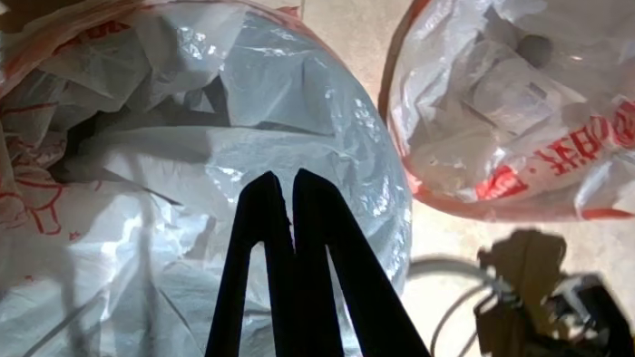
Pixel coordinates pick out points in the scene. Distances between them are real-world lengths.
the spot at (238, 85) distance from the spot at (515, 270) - 50.9cm
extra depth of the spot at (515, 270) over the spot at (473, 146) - 18.7cm
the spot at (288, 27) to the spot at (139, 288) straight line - 18.7cm
